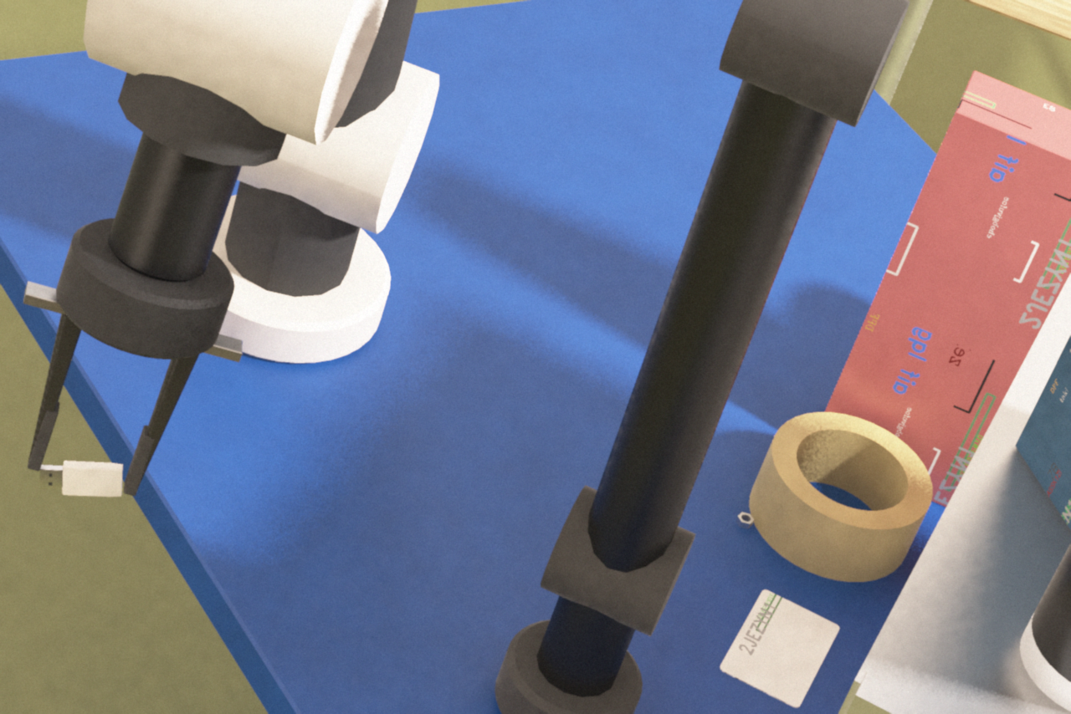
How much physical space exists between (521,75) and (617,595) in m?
0.698

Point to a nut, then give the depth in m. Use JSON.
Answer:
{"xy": [746, 518], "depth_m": 1.837}

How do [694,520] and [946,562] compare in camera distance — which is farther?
[694,520]

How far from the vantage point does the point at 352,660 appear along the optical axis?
1.651m

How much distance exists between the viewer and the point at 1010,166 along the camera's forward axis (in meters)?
1.745

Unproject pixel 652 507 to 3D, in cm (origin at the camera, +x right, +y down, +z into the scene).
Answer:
(6.3, 8.1, 151.7)

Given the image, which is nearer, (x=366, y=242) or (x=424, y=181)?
(x=366, y=242)

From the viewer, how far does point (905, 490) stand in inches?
72.26

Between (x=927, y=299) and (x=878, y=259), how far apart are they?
29.0 centimetres

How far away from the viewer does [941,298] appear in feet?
5.949

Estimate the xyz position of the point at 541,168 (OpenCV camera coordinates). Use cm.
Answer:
(0.5, -13.9, 208.1)

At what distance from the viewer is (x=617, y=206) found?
2070 mm

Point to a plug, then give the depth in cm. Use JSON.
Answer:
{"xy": [83, 478], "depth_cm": 146.2}

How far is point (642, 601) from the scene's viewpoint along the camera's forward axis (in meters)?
1.562

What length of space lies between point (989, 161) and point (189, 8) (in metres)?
0.632

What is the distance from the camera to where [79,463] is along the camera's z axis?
1462 millimetres

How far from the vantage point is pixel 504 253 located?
1990 millimetres

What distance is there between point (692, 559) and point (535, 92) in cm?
49.8
